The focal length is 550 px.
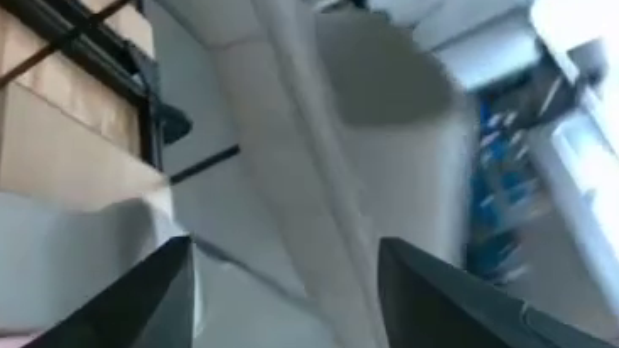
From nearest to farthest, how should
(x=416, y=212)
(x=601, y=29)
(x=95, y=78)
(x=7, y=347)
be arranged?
(x=416, y=212) → (x=7, y=347) → (x=95, y=78) → (x=601, y=29)

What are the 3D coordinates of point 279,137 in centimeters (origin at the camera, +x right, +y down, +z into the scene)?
(-0.9, -1.0, 15.3)

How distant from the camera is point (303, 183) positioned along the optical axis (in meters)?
0.161

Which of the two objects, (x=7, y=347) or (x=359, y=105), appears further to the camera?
(x=7, y=347)

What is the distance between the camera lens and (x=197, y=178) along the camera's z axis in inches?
102.02

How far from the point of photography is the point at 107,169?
45.5 centimetres

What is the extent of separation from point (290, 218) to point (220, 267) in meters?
2.345

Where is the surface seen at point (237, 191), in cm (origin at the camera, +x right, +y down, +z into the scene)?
(-39.0, 9.4, 293.2)

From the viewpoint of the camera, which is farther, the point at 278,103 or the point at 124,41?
the point at 124,41

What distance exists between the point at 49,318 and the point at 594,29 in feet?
16.626

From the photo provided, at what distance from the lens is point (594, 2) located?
4.536 metres

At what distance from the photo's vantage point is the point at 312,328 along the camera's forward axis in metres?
3.072

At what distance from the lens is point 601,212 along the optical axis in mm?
4745

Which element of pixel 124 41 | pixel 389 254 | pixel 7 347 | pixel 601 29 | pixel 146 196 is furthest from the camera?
pixel 601 29

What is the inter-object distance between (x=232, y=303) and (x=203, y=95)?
123.7 centimetres

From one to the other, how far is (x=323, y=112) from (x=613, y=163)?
206.12 inches

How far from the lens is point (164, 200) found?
521mm

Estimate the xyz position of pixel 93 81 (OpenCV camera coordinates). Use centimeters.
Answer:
(-23.1, -9.9, 56.8)

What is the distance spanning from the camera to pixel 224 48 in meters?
0.138

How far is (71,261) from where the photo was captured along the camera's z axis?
33.4 centimetres

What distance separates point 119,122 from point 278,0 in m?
0.494

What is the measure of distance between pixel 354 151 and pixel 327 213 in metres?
0.023

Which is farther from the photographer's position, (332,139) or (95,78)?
(95,78)
